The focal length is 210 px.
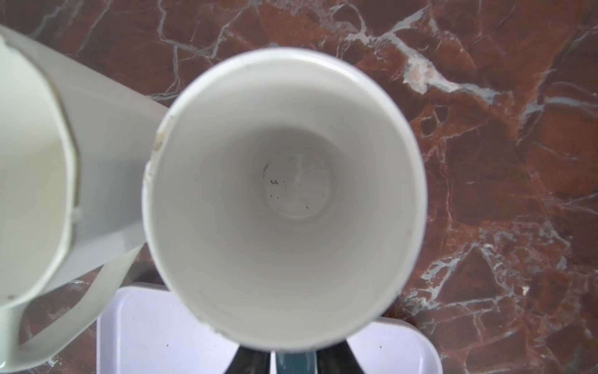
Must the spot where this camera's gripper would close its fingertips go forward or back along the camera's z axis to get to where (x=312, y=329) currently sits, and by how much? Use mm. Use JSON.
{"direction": "back", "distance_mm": 32}

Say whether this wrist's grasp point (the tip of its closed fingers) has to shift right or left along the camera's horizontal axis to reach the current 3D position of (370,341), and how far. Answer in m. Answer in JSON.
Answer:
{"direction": "right", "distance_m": 0.063}

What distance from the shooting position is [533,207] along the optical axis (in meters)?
0.149

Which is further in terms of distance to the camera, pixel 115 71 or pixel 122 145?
pixel 115 71

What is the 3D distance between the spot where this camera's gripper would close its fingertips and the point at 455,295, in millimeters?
143

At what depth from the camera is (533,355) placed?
0.515ft

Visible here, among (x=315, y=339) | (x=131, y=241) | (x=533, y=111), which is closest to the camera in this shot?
(x=315, y=339)

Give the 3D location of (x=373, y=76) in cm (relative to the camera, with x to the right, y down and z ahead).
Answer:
(6.0, -7.6, 15.2)

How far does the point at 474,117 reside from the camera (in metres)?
0.148

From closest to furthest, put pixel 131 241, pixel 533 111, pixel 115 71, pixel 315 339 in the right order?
1. pixel 315 339
2. pixel 131 241
3. pixel 533 111
4. pixel 115 71

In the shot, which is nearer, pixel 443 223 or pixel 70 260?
pixel 70 260

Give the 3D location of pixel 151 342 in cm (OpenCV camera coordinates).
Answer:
(-12.1, 12.5, 18.3)

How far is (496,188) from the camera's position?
0.151 meters

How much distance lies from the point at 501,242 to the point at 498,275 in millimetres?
24

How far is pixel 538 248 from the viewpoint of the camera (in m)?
0.151

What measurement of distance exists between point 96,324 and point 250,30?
272mm

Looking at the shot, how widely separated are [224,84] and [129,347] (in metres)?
0.237

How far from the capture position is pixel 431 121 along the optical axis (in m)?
0.151

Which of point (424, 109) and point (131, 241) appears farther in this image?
point (424, 109)

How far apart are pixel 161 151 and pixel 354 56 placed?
0.147m

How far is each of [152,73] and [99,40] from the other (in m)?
0.051

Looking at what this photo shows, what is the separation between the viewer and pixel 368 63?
0.498ft

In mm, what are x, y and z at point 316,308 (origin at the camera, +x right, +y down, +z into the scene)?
(8, 37, 69)

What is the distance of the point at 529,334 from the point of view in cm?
15.6

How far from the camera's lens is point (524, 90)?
14.4cm

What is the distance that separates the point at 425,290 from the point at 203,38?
248mm

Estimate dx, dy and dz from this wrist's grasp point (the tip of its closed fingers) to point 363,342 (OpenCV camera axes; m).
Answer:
(0.058, 0.062, 0.070)
